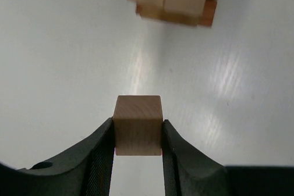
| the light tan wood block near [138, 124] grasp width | 1.1in |
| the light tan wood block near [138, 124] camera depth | 5.3in |
